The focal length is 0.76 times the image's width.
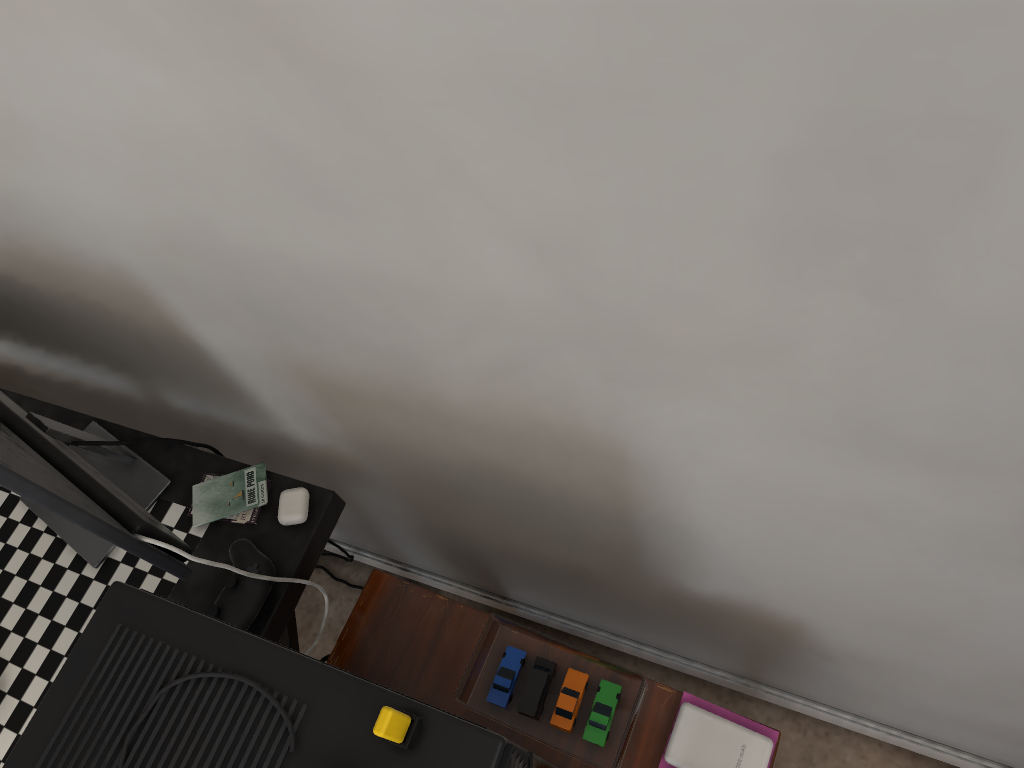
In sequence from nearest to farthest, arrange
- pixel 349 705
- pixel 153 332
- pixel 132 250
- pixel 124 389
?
1. pixel 349 705
2. pixel 132 250
3. pixel 153 332
4. pixel 124 389

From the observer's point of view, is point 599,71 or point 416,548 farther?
point 416,548

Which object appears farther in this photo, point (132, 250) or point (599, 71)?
point (132, 250)

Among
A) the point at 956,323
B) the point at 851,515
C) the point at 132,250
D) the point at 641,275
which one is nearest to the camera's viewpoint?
the point at 956,323

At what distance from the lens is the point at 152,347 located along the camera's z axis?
1010mm

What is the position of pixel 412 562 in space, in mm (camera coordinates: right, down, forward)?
(-210, 376, 1652)

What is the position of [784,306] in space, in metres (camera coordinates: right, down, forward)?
(0.165, -0.047, 0.476)

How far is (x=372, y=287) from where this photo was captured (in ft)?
2.127

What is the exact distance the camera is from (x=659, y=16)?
337 millimetres

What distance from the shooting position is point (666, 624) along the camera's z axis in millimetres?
1304

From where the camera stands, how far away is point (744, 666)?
1.363 meters

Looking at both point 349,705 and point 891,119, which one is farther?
point 349,705

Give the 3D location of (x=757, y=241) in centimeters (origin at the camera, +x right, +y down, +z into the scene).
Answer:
(13.6, -7.9, 43.5)

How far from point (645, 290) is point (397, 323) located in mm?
258

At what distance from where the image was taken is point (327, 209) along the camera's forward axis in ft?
1.867

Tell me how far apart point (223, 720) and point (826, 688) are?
3.383ft

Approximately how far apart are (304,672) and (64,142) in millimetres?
460

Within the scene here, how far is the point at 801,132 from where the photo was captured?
14.27 inches

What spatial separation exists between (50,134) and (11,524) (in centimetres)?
75.7

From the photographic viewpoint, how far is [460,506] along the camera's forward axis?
1.134 metres

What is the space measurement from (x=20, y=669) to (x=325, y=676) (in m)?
0.669

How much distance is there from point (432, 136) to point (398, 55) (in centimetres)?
5.5

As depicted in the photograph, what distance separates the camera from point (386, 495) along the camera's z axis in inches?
48.67
